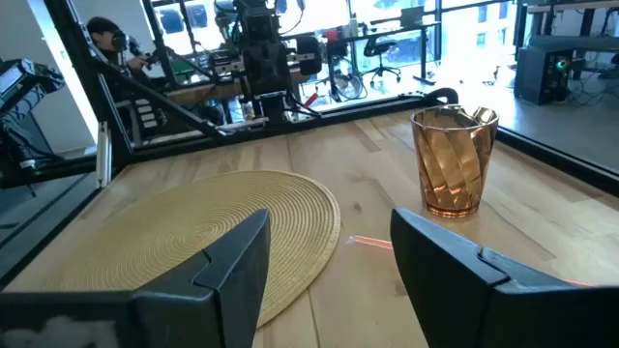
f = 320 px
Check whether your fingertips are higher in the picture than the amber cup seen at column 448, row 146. no
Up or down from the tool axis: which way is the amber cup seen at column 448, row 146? down
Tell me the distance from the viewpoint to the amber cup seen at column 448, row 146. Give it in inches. 12.8 inches
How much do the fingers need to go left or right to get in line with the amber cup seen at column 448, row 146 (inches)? right by 5.3 inches
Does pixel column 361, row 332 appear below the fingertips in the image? yes
